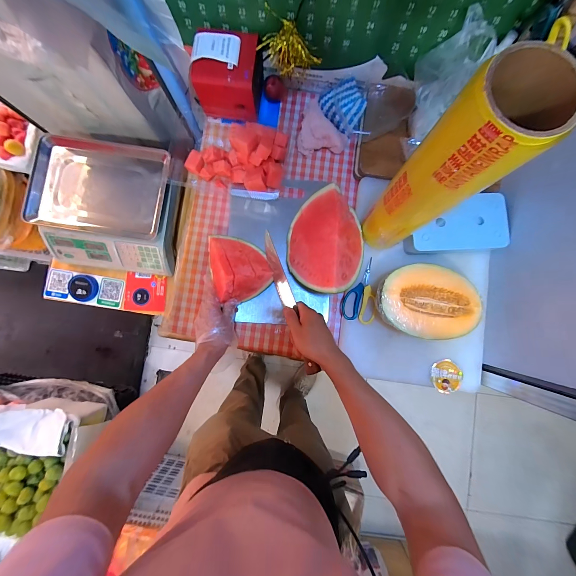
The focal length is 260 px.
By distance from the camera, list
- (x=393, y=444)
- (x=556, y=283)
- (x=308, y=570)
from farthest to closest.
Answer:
1. (x=556, y=283)
2. (x=393, y=444)
3. (x=308, y=570)

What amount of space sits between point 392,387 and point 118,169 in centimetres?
150.5

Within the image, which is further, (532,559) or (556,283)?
(532,559)

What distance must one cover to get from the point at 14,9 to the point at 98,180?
32.8cm

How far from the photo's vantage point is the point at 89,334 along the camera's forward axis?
1359 mm

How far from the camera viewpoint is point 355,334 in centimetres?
54.5

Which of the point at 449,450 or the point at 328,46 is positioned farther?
the point at 449,450

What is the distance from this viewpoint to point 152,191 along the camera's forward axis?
65.7 cm

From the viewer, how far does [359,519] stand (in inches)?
43.27

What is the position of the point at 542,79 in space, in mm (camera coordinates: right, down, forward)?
(229, -188, 231)

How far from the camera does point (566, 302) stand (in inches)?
18.49

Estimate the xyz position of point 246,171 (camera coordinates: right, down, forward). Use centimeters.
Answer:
(-9.6, -26.8, 58.7)

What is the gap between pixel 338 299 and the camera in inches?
22.79

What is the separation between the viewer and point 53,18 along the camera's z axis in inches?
15.47

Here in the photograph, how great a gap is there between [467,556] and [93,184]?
93.5 centimetres

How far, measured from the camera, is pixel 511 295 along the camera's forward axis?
549 millimetres

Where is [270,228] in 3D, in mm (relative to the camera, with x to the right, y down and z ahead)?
(-42, -139, 598)

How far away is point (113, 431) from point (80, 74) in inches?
28.12

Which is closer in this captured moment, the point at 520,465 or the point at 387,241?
the point at 387,241

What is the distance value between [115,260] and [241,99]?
52.7cm

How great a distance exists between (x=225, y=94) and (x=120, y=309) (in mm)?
628

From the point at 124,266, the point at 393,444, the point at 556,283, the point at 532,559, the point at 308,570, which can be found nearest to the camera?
the point at 308,570

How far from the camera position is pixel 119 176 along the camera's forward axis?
2.146 ft
